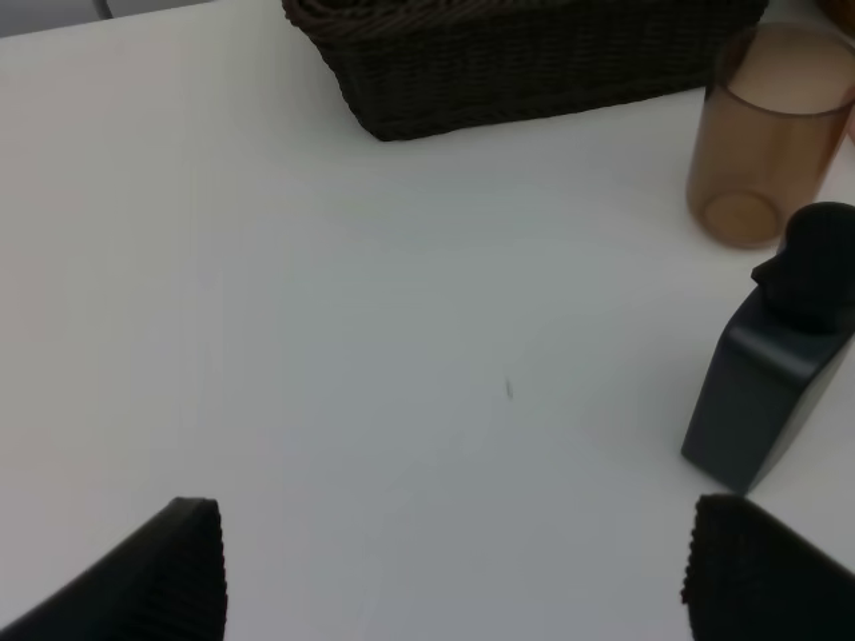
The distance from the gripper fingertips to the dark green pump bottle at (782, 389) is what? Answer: 7.7in
